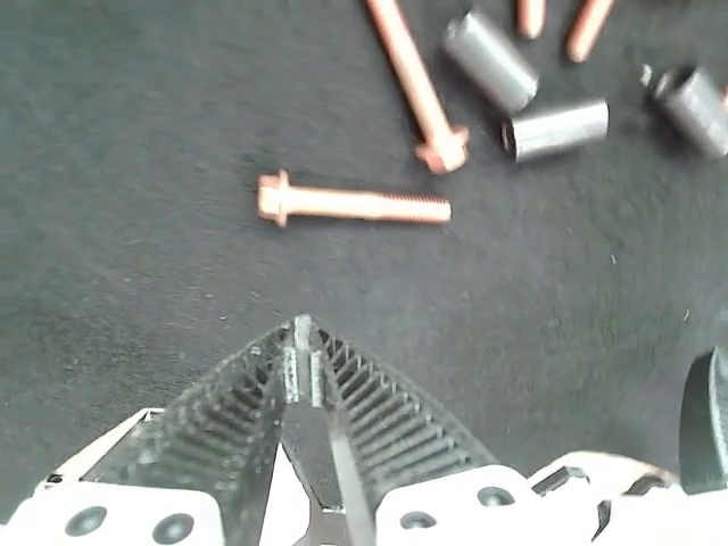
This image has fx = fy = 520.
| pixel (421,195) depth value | 19.8 centimeters |
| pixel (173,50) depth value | 17.6 centimeters |
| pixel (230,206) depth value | 20.0 centimeters |
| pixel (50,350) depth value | 22.7 centimeters |
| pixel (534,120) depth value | 18.0 centimeters |
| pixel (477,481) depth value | 7.9 centimeters |
